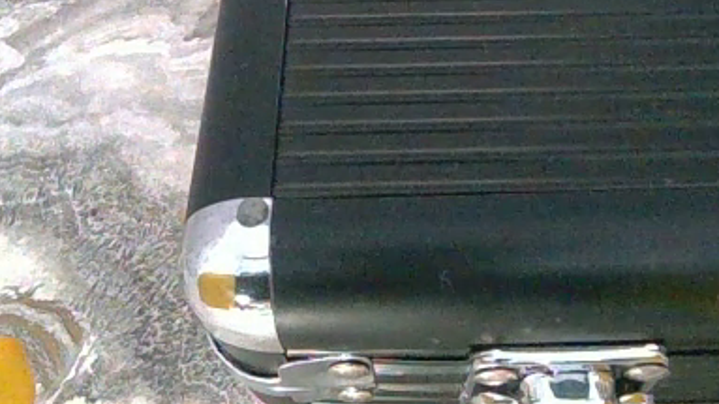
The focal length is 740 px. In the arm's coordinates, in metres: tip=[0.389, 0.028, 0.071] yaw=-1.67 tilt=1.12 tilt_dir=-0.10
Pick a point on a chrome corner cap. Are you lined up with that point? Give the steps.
Chrome corner cap: pixel (229, 277)
Spot straight below the gripper: (395, 388)
Offset right in the picture ≈ -0.020 m
Offset up in the picture ≈ 0.010 m
Picture right, in the arm's axes = (cos(yaw), sin(yaw)) = (cos(-1.67), sin(-1.67)) = (-0.099, -0.995)
Picture up, in the arm's axes = (-sin(yaw), cos(yaw)) = (0.995, -0.099)
Move = offset right × picture right + offset up × picture up = -0.020 × (-0.099, -0.995) + 0.010 × (0.995, -0.099) = (0.012, 0.019) m
New position = tip + move = (0.389, 0.028) + (0.012, 0.019) = (0.401, 0.047) m
Length of the move = √(0.012² + 0.019²) = 0.022 m
Lined up (within 0.02 m)? 0.022 ≥ 0.02, so no
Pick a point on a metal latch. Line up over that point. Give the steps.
Metal latch: pixel (564, 386)
Spot straight below the gripper: (395, 388)
Offset right in the picture ≈ 0.023 m
Offset up in the picture ≈ 0.001 m
Picture right, in the arm's axes = (cos(yaw), sin(yaw)) = (cos(-1.67), sin(-1.67)) = (-0.099, -0.995)
Picture up, in the arm's axes = (-sin(yaw), cos(yaw)) = (0.995, -0.099)
Move = offset right × picture right + offset up × picture up = 0.023 × (-0.099, -0.995) + 0.001 × (0.995, -0.099) = (-0.001, -0.023) m
New position = tip + move = (0.389, 0.028) + (-0.001, -0.023) = (0.388, 0.005) m
Length of the move = √((-0.001)² + (-0.023)²) = 0.023 m
Lined up before moving (within 0.02 m)? 0.023 ≥ 0.02, so no
